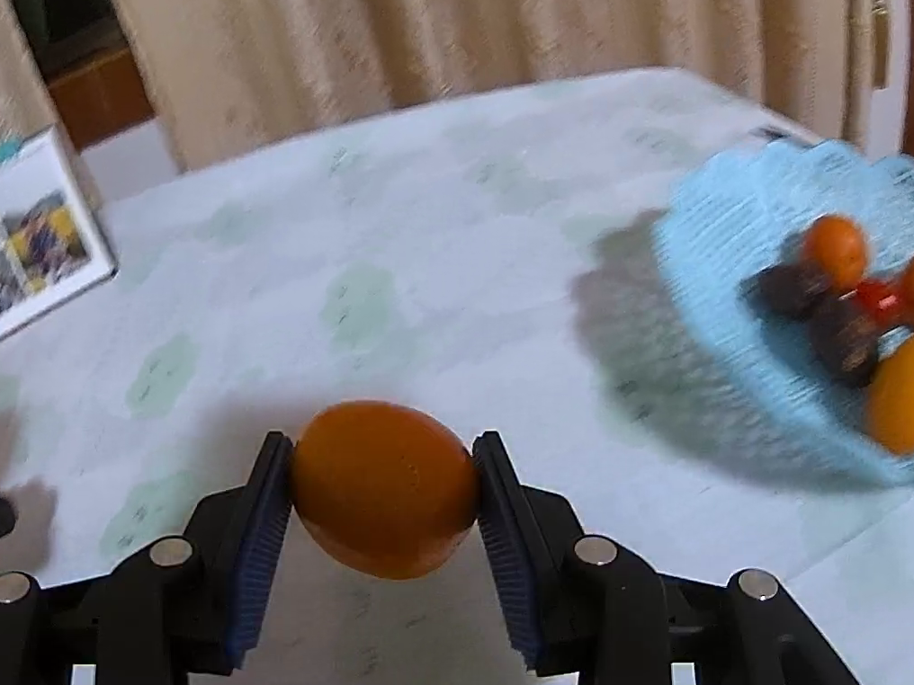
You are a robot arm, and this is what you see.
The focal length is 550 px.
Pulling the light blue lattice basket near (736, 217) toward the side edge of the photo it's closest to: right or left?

right

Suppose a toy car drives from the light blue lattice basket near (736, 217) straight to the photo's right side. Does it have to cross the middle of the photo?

no

